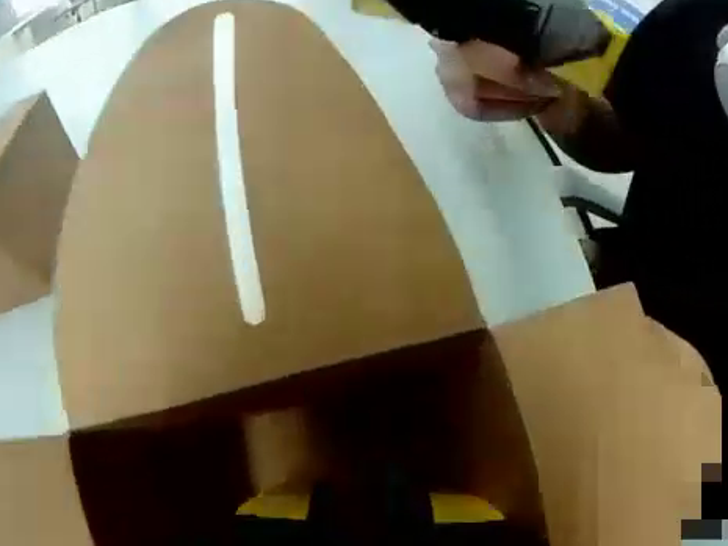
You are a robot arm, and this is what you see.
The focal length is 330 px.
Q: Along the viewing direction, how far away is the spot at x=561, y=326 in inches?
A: About 2.7 inches.
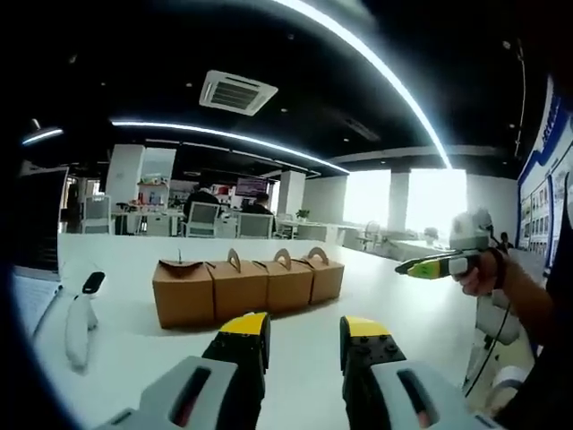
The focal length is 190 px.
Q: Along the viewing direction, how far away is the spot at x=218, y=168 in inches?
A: About 212.0 inches.
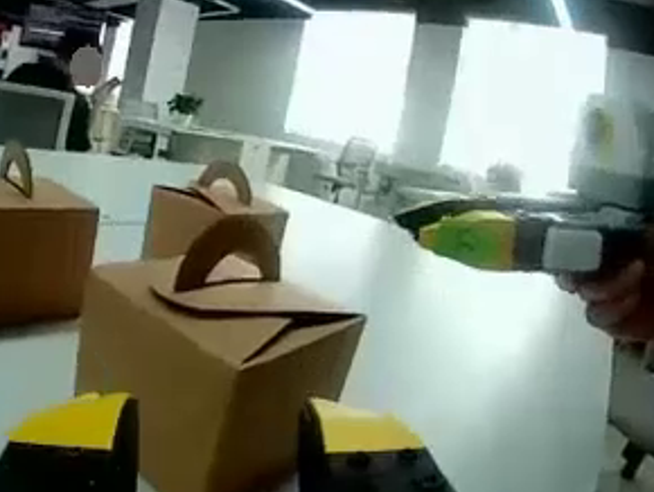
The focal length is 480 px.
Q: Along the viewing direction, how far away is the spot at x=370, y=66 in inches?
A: About 191.9 inches.
